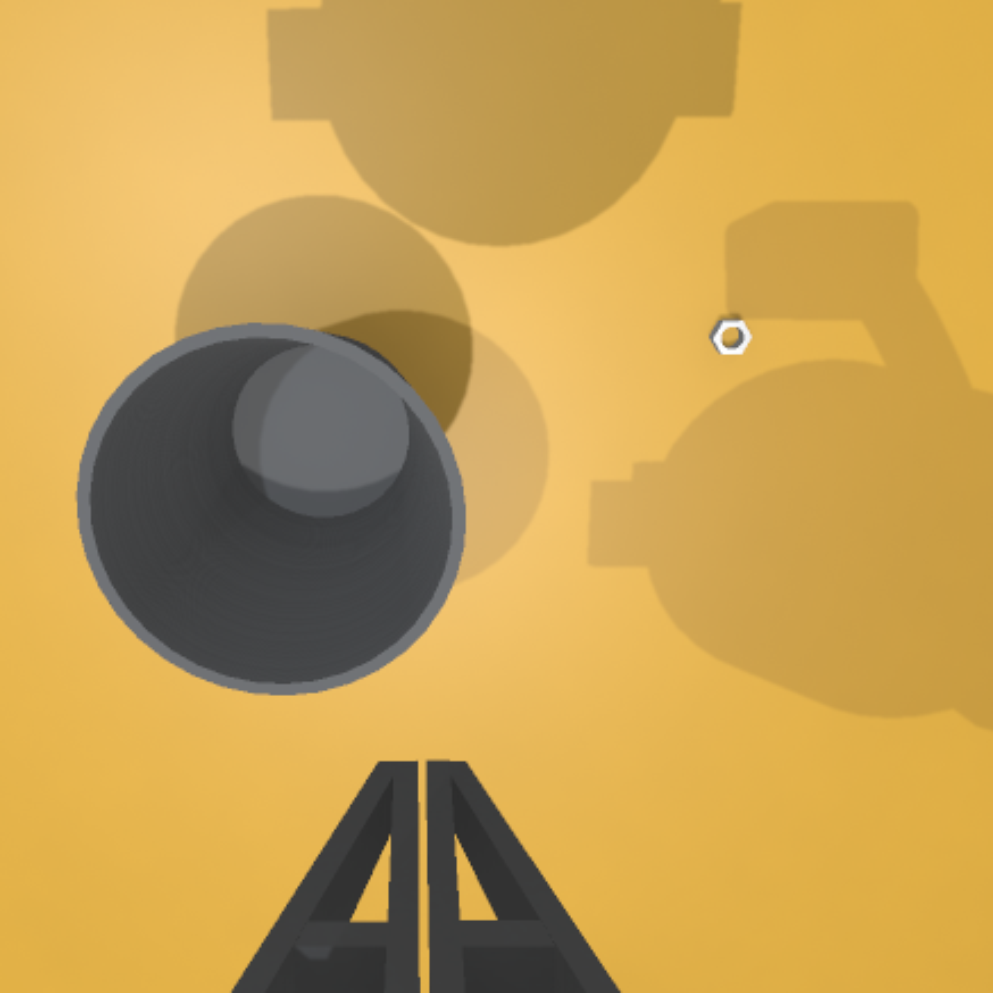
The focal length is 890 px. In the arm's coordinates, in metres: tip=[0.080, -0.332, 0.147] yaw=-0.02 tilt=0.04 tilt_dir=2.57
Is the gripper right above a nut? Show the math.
Nut: pixel (741, 337)
Where the gripper would land: (437, 467)
Offset right in the picture ≈ 0.089 m
Offset up in the picture ≈ 0.021 m
Picture right, in the arm's axes = (cos(yaw), sin(yaw)) = (cos(-0.02), sin(-0.02)) = (1.000, -0.020)
Picture up, in the arm's axes = (-sin(yaw), cos(yaw)) = (0.020, 1.000)
Move = offset right * picture right + offset up * picture up = 0.089 * (1.000, -0.020) + 0.021 * (0.020, 1.000) = (0.089, 0.019) m
New position = tip + move = (0.080, -0.332) + (0.089, 0.019) = (0.169, -0.313) m
Length of the move = sqrt(0.089^2 + 0.019^2) = 0.091 m
Lined up (within 0.02 m)? 0.091 >= 0.02, so no
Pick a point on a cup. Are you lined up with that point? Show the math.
Cup: pixel (271, 507)
Where the gripper would land: (437, 467)
Offset right in the picture ≈ -0.051 m
Offset up in the picture ≈ -0.030 m
Picture right, in the arm's axes = (cos(yaw), sin(yaw)) = (cos(-0.02), sin(-0.02)) = (1.000, -0.020)
Picture up, in the arm's axes = (-sin(yaw), cos(yaw)) = (0.020, 1.000)
Move = offset right * picture right + offset up * picture up = -0.051 * (1.000, -0.020) + (-0.030) * (0.020, 1.000) = (-0.052, -0.029) m
New position = tip + move = (0.080, -0.332) + (-0.052, -0.029) = (0.028, -0.361) m
Length of the move = sqrt((-0.052)^2 + (-0.029)^2) = 0.060 m
Lined up (within 0.02 m)? 0.060 >= 0.02, so no
